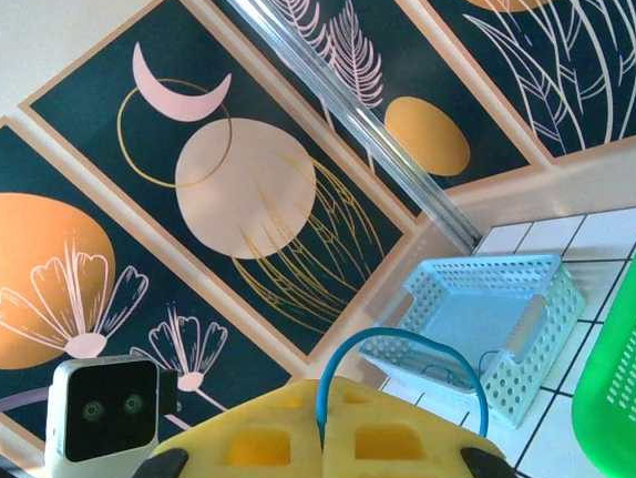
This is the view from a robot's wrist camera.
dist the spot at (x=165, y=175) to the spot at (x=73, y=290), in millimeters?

229 millimeters

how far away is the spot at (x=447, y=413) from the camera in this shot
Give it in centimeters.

59.3 centimeters

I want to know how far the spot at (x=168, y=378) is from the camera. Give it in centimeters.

22.2 centimeters

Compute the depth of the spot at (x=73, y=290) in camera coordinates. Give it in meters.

0.663 meters

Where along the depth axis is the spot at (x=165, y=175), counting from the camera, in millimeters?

727 millimeters

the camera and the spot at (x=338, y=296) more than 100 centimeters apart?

No

